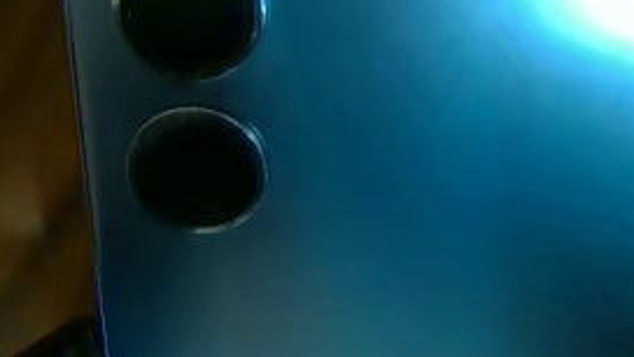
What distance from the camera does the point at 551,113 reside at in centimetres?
7.4

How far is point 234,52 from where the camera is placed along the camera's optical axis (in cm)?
7.3

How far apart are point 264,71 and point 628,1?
0.036 m

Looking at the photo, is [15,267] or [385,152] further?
[15,267]

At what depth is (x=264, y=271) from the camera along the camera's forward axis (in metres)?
0.084

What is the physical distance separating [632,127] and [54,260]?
0.231ft

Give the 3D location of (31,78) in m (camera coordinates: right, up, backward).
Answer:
(-0.032, 0.012, -0.088)

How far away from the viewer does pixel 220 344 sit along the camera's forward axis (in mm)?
88

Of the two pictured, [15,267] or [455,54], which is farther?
[15,267]

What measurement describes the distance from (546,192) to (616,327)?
1.9 centimetres

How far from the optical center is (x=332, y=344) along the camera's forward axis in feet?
0.287

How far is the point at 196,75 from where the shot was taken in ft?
0.244

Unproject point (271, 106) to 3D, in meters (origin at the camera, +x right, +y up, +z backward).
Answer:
(-0.004, 0.007, -0.075)

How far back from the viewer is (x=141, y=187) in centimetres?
8.0

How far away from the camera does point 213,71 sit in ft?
0.243

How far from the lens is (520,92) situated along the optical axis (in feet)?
0.241

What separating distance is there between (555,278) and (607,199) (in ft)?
0.035

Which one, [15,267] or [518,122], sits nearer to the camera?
[518,122]

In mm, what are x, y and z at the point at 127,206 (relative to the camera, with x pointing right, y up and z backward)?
(-19, -3, -81)
